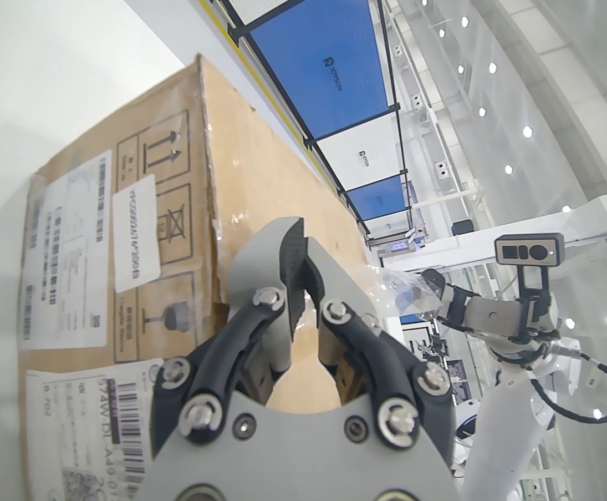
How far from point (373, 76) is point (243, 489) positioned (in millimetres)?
2990

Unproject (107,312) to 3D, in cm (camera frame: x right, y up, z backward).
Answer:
(-8.3, -2.6, -10.8)

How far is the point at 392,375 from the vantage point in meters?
0.069

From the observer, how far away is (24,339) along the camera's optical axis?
134 millimetres

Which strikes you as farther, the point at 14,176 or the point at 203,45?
the point at 203,45

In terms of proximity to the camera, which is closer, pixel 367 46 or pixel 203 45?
pixel 203 45

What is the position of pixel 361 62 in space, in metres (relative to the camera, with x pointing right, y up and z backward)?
(0.515, 1.683, -2.281)

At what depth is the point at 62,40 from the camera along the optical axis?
18.8cm

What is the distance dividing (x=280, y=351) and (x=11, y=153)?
0.709 feet

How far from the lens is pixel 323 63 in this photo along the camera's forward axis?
229.4 centimetres

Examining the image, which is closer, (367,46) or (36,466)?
(36,466)

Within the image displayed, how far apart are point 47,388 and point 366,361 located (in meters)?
0.155

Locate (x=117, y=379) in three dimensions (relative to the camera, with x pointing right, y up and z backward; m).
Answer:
(-0.073, -0.051, -0.101)

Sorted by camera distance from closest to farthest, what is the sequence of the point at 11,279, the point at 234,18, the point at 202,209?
the point at 202,209 → the point at 11,279 → the point at 234,18

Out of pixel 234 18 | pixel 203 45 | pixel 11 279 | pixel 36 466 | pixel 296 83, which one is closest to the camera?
pixel 36 466

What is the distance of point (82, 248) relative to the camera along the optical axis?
0.121 metres

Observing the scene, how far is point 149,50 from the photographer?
0.278 meters

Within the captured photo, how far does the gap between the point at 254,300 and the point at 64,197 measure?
5.21 inches

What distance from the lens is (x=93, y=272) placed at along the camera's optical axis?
4.52 inches

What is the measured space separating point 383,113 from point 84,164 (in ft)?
10.498

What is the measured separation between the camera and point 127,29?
0.824 ft

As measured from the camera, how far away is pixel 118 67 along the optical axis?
236 millimetres

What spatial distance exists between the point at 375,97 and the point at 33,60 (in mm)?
3013
